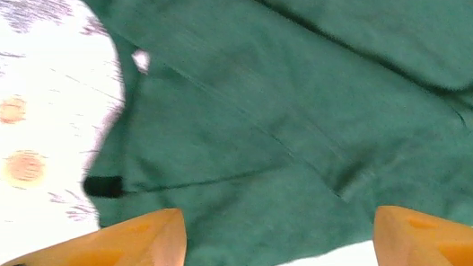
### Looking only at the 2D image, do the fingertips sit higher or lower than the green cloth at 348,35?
lower

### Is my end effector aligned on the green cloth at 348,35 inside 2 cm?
no

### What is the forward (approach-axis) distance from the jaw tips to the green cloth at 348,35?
6.2 in

